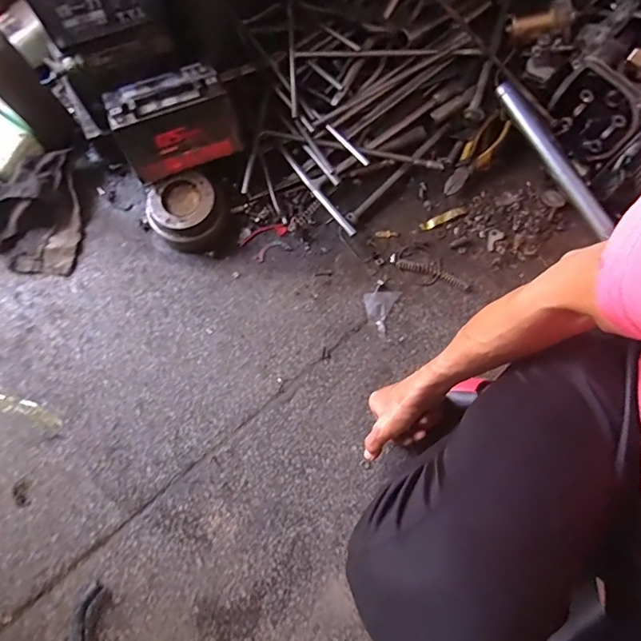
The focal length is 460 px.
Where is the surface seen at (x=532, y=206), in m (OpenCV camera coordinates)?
(0.316, -0.169, 0.685)

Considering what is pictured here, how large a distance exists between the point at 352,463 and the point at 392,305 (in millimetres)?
222

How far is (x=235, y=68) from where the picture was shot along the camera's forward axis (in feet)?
2.298

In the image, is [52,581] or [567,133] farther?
[567,133]

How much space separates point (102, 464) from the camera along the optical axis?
59.9 centimetres

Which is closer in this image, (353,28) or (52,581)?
(52,581)

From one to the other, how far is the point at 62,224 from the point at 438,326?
22.04 inches

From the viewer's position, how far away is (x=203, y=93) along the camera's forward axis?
0.573 metres

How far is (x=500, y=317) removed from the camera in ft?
1.234

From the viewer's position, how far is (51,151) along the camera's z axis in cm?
66.1

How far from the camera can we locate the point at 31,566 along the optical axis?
569 mm

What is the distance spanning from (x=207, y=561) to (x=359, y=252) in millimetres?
456

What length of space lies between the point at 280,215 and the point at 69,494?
468mm

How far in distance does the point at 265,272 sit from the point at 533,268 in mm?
391

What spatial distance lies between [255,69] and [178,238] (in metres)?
0.288

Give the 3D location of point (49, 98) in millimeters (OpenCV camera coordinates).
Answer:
(-381, -312, 648)

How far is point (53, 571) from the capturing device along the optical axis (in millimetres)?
568

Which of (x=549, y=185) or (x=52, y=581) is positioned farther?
(x=549, y=185)

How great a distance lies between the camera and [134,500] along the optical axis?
58.5cm

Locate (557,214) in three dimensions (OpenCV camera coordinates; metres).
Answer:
(0.350, -0.156, 0.679)

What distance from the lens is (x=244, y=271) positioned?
66.5 cm
